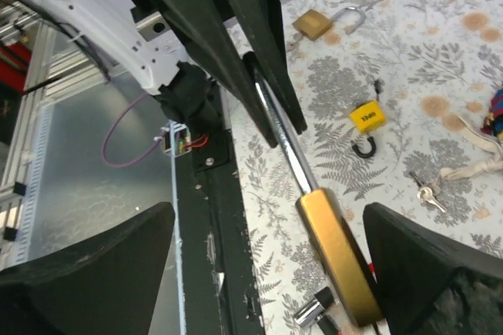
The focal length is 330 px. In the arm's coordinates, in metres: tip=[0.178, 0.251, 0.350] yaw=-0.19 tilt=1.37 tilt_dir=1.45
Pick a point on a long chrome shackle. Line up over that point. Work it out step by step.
Long chrome shackle: pixel (284, 145)
Going straight down, the gripper lands at: (354, 296)
Error right in the picture ≈ 0.017 m (as if seen from straight overhead; perspective puts the point's pixel left of the landing spot)
Error up in the picture ≈ 0.011 m
Picture right, in the arm's axes = (cos(yaw), sin(yaw)) = (cos(-0.19), sin(-0.19)) = (0.982, -0.189)
Picture up, in the arm's axes = (-sin(yaw), cos(yaw)) = (0.189, 0.982)
Move = error right · picture right + error up · picture up = 0.017 · (0.982, -0.189) + 0.011 · (0.189, 0.982) = (0.019, 0.008) m
Goal = tip + move = (0.178, 0.251) + (0.019, 0.008) = (0.197, 0.259) m
Distance to move = √(0.019² + 0.008²) = 0.021 m
Lined up before the move (within 0.02 m)? 0.021 ≥ 0.02, so no
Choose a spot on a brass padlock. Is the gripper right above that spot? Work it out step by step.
Brass padlock: pixel (338, 260)
Going straight down, the gripper lands at: (354, 296)
Error right in the picture ≈ 0.032 m (as if seen from straight overhead; perspective puts the point's pixel left of the landing spot)
Error up in the picture ≈ -0.030 m (as if seen from straight overhead; perspective puts the point's pixel above the landing spot)
Picture right, in the arm's axes = (cos(yaw), sin(yaw)) = (cos(-0.19), sin(-0.19)) = (0.982, -0.189)
Picture up, in the arm's axes = (-sin(yaw), cos(yaw)) = (0.189, 0.982)
Move = error right · picture right + error up · picture up = 0.032 · (0.982, -0.189) + (-0.030) · (0.189, 0.982) = (0.026, -0.036) m
Goal = tip + move = (0.178, 0.251) + (0.026, -0.036) = (0.204, 0.215) m
Distance to move = √(0.026² + (-0.036)²) = 0.044 m
Lined up (within 0.02 m)? 0.044 ≥ 0.02, so no
